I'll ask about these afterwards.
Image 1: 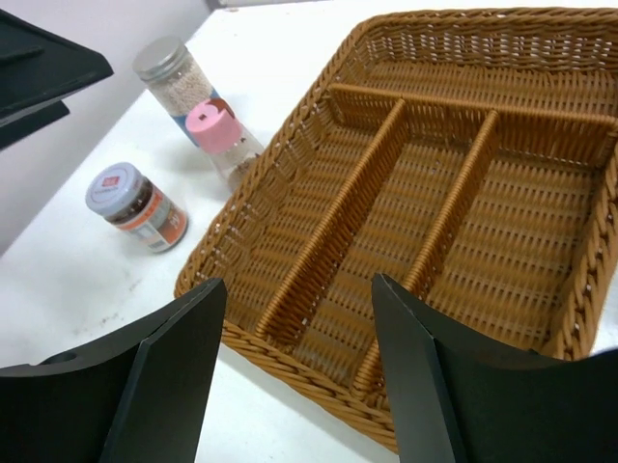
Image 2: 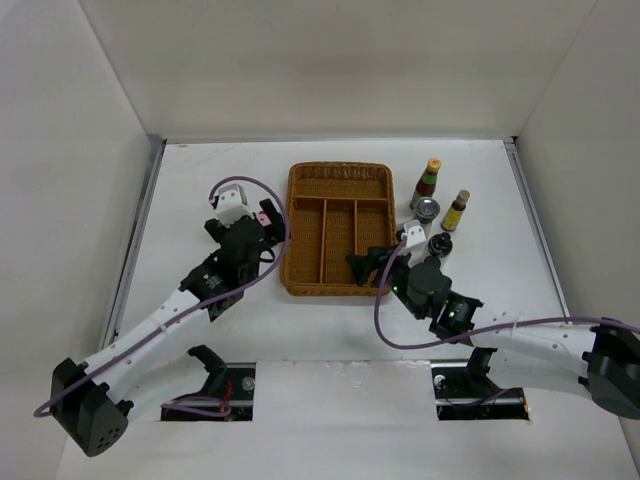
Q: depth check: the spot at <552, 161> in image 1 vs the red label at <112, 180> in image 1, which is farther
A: the red label at <112, 180> in image 1
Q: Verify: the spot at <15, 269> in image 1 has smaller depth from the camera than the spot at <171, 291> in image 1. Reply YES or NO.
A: NO
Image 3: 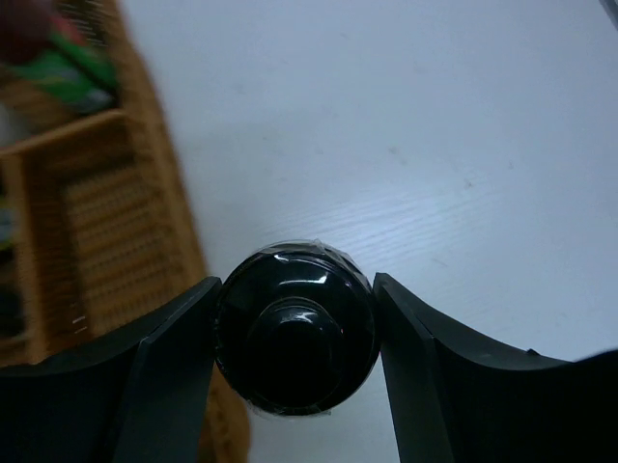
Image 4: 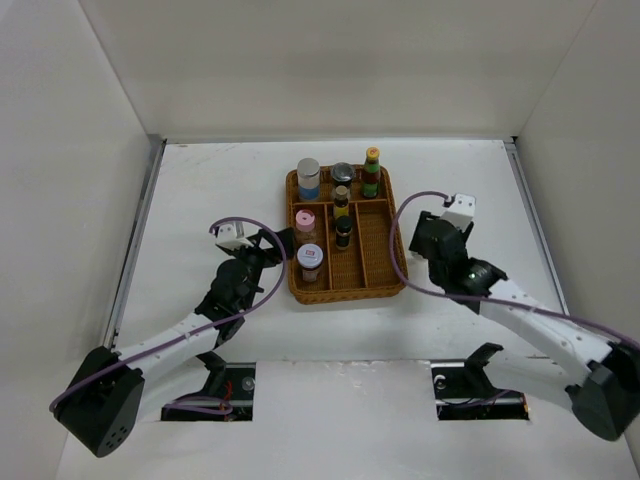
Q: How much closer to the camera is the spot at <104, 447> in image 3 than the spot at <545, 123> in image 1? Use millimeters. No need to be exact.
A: 227 millimetres
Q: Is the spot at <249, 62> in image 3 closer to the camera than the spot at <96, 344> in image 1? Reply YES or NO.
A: NO
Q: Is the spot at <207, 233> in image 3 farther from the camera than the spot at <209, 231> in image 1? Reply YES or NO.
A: NO
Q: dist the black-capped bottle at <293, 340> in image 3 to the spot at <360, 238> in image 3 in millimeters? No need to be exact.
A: approximately 203 millimetres
